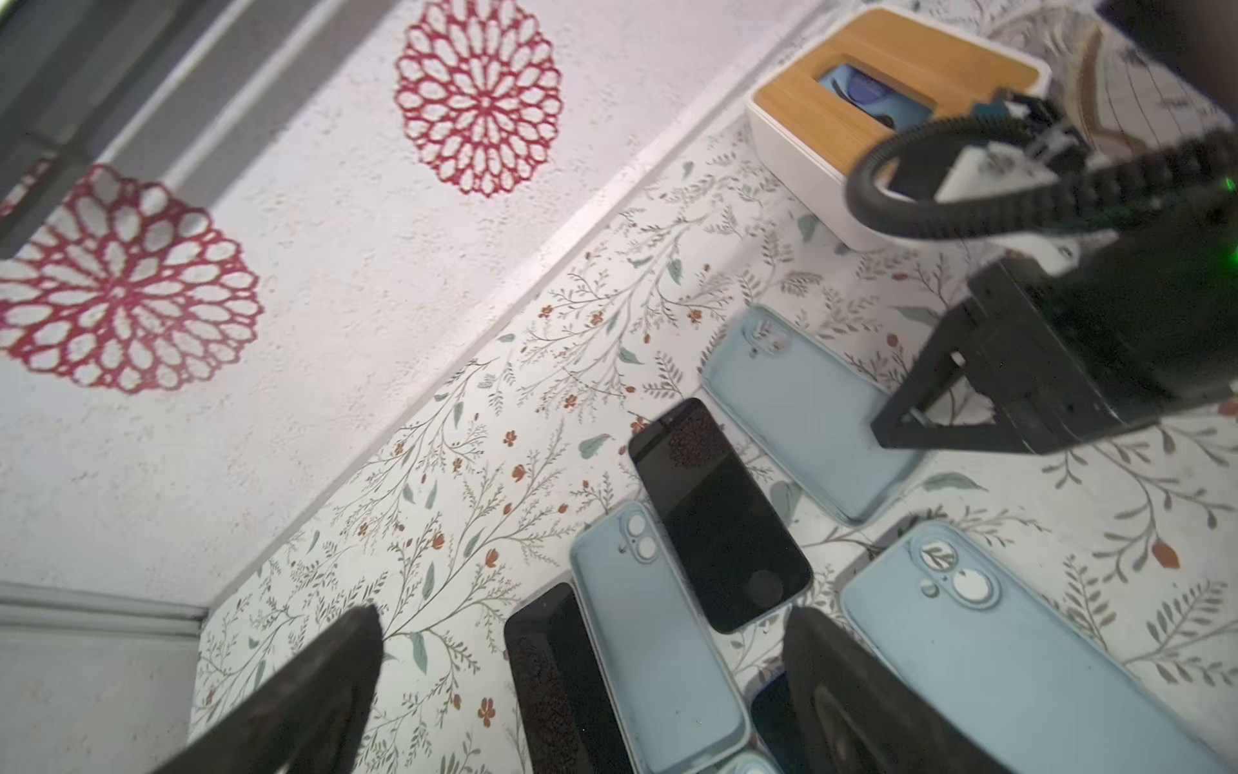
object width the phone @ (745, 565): 7.2 cm
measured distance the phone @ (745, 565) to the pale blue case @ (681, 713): 9.2 cm
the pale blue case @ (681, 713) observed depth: 26.7 cm
